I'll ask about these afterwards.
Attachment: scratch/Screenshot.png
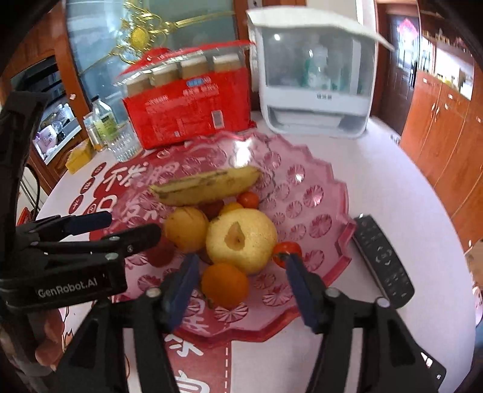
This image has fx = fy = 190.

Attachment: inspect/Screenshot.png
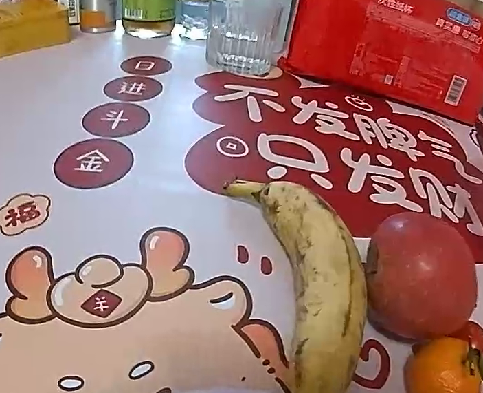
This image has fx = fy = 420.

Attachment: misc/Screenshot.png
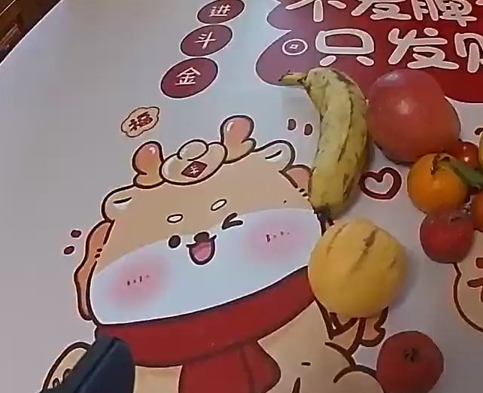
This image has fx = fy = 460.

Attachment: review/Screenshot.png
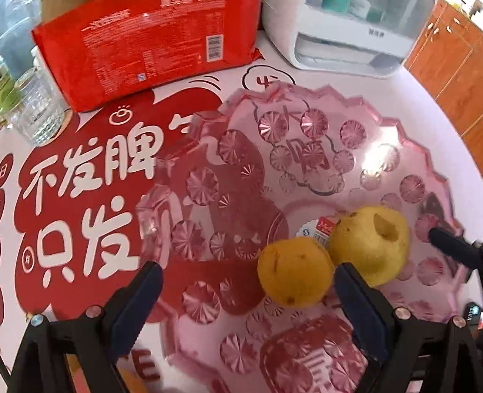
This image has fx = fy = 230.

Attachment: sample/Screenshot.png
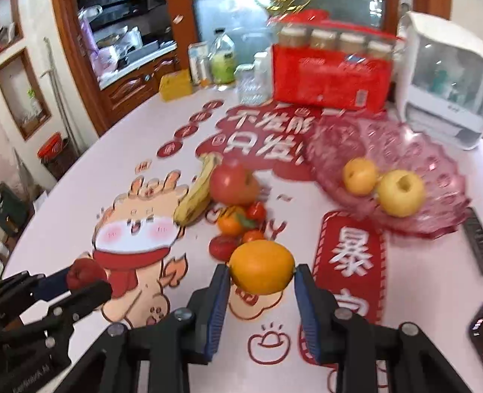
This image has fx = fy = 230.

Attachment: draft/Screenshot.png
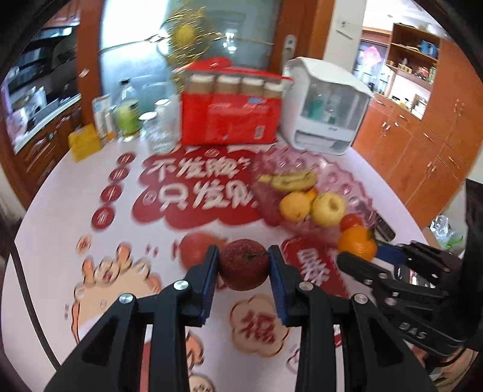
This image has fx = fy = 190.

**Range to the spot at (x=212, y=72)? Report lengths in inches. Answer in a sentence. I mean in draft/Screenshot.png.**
The depth is 14.6 in.

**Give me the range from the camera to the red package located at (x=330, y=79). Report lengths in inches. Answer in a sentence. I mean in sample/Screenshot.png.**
The red package located at (x=330, y=79) sits about 17.8 in away.

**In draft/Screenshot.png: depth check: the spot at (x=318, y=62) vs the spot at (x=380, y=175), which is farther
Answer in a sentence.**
It's the spot at (x=380, y=175).

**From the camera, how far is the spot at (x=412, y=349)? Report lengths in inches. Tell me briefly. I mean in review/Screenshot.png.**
1.7 in, roughly.

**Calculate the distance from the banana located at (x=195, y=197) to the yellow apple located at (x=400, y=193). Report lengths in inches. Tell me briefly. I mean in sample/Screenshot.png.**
Somewhere around 11.0 in.

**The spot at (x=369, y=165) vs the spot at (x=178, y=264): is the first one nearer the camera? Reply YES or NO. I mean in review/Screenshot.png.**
NO

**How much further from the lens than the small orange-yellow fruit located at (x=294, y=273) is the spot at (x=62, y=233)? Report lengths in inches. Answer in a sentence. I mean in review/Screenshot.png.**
The gap is 1.9 in.

